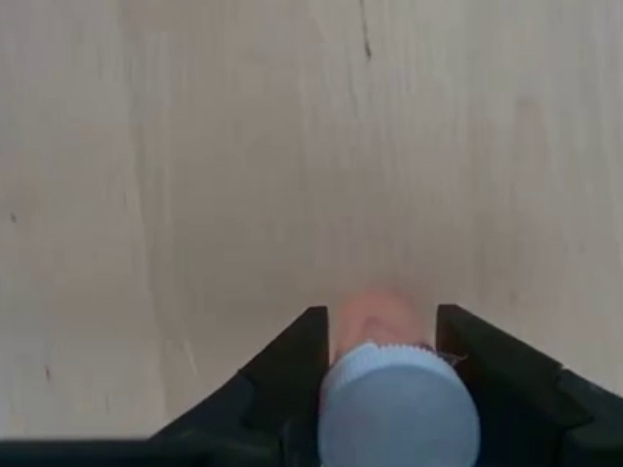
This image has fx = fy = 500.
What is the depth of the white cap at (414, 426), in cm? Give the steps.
Actual size ≈ 2.5 cm
Opposite edges: (319, 426), (478, 426)
Apparent size = 478 - 319 = 159 px
Depth = focal length · actual size / apparent size = 500 · 2.5 / 159 = 7.9 cm
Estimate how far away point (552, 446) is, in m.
0.06
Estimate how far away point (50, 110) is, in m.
0.14
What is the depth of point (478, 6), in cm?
13.4
